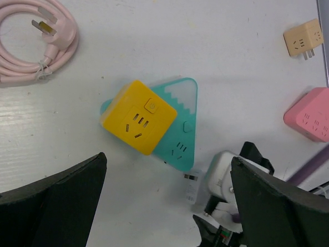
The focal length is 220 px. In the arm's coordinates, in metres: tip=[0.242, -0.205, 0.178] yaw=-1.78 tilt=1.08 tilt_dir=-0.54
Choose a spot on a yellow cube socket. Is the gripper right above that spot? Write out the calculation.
Yellow cube socket: at (139, 116)
Spot straight below the gripper: (107, 157)
Offset right in the picture ≈ 0.007 m
Offset up in the picture ≈ 0.042 m
Picture right, in the arm's axes = (cos(yaw), sin(yaw)) = (cos(-1.78), sin(-1.78)) = (-0.208, -0.978)
Picture up, in the arm's axes = (-sin(yaw), cos(yaw)) = (0.978, -0.208)
Move = offset right × picture right + offset up × picture up = 0.007 × (-0.208, -0.978) + 0.042 × (0.978, -0.208) = (0.040, -0.016) m
New position = tip + move = (0.242, -0.205) + (0.040, -0.016) = (0.282, -0.221) m
Length of the move = √(0.040² + (-0.016)²) = 0.043 m
Lined up (within 0.02 m)? 0.043 ≥ 0.02, so no
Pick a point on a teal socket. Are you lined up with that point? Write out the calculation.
Teal socket: at (180, 130)
Spot straight below the gripper: (107, 157)
Offset right in the picture ≈ 0.089 m
Offset up in the picture ≈ 0.039 m
Picture right, in the arm's axes = (cos(yaw), sin(yaw)) = (cos(-1.78), sin(-1.78)) = (-0.208, -0.978)
Picture up, in the arm's axes = (-sin(yaw), cos(yaw)) = (0.978, -0.208)
Move = offset right × picture right + offset up × picture up = 0.089 × (-0.208, -0.978) + 0.039 × (0.978, -0.208) = (0.020, -0.095) m
New position = tip + move = (0.242, -0.205) + (0.020, -0.095) = (0.262, -0.300) m
Length of the move = √(0.020² + (-0.095)²) = 0.097 m
Lined up (within 0.02 m)? 0.097 ≥ 0.02, so no
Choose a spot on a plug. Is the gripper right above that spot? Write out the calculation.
Plug: at (191, 187)
Spot straight below the gripper: (107, 157)
Offset right in the picture ≈ 0.129 m
Offset up in the picture ≈ -0.045 m
Picture right, in the arm's axes = (cos(yaw), sin(yaw)) = (cos(-1.78), sin(-1.78)) = (-0.208, -0.978)
Picture up, in the arm's axes = (-sin(yaw), cos(yaw)) = (0.978, -0.208)
Move = offset right × picture right + offset up × picture up = 0.129 × (-0.208, -0.978) + (-0.045) × (0.978, -0.208) = (-0.071, -0.117) m
New position = tip + move = (0.242, -0.205) + (-0.071, -0.117) = (0.171, -0.322) m
Length of the move = √((-0.071)² + (-0.117)²) = 0.137 m
Lined up (within 0.02 m)? 0.137 ≥ 0.02, so no
